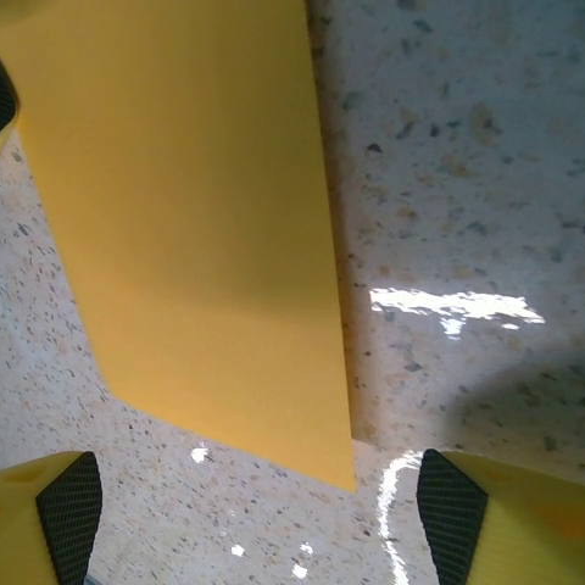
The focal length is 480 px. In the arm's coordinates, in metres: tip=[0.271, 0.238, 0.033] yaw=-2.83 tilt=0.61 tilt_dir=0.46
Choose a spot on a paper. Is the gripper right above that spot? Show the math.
Paper: pixel (190, 207)
Spot straight below the gripper: (321, 398)
Gap right in the picture ≈ -0.035 m
Gap up in the picture ≈ 0.039 m
Picture right, in the arm's axes = (cos(yaw), sin(yaw)) = (cos(-2.83), sin(-2.83)) = (-0.952, -0.307)
Picture up, in the arm's axes = (-sin(yaw), cos(yaw)) = (0.307, -0.952)
Move = gap right × picture right + gap up × picture up = -0.035 × (-0.952, -0.307) + 0.039 × (0.307, -0.952) = (0.045, -0.026) m
New position = tip + move = (0.271, 0.238) + (0.045, -0.026) = (0.316, 0.212) m
Length of the move = √(0.045² + (-0.026)²) = 0.052 m
Lined up (within 0.02 m)? 0.052 ≥ 0.02, so no
